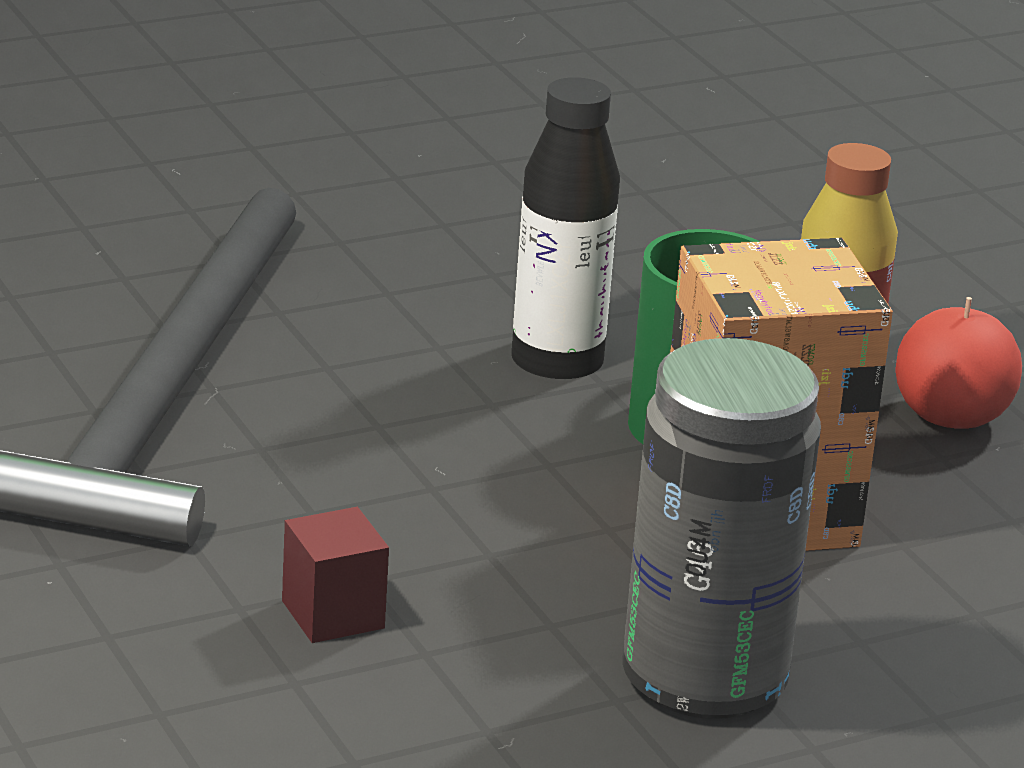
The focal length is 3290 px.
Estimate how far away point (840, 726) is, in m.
1.360
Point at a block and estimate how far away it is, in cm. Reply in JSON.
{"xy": [335, 574], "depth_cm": 137.6}
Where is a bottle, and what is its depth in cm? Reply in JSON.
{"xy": [567, 236], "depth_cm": 156.1}
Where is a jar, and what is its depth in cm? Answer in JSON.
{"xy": [721, 527], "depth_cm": 130.6}
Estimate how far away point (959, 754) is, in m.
1.348
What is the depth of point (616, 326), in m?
1.650
